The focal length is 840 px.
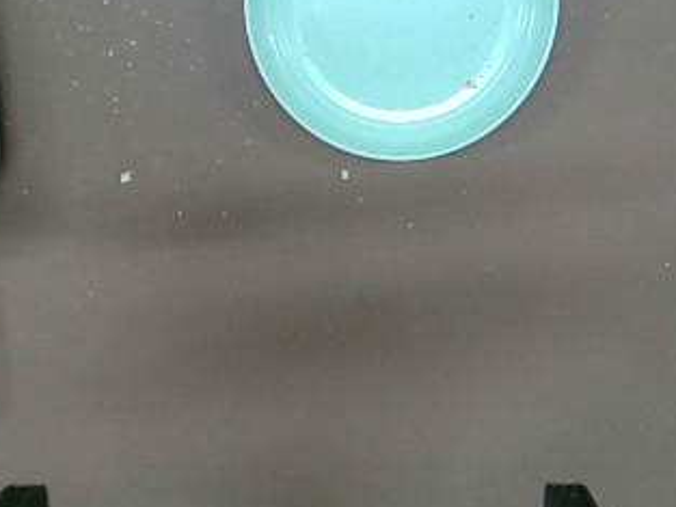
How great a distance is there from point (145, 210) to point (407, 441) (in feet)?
0.846

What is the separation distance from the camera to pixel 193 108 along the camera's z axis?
0.563 meters

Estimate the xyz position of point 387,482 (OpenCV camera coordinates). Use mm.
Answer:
(38, 173, 650)

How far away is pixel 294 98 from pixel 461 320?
200mm

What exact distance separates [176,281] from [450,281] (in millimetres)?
195

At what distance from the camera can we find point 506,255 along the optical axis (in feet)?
1.941

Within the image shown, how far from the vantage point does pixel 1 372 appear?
0.627 metres

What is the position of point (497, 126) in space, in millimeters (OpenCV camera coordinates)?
(105, -84, 546)

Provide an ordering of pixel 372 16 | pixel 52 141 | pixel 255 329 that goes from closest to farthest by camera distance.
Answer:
1. pixel 372 16
2. pixel 52 141
3. pixel 255 329

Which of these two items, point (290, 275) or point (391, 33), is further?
point (290, 275)

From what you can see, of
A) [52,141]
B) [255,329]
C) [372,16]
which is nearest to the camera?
[372,16]

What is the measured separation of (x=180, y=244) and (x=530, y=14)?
0.936 feet

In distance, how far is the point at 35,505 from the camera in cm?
14.9

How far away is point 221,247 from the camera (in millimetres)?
594

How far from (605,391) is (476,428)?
0.326 feet

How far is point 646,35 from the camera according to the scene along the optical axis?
1.778ft

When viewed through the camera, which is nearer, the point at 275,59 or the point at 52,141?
the point at 275,59

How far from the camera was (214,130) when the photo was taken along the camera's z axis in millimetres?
568

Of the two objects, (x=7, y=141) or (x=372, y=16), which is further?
(x=7, y=141)

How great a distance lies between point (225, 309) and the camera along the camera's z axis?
60.9 centimetres

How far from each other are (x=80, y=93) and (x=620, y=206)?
1.244ft

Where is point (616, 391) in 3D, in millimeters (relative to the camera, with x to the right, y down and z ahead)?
(206, 101, 624)

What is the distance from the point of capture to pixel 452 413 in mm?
631
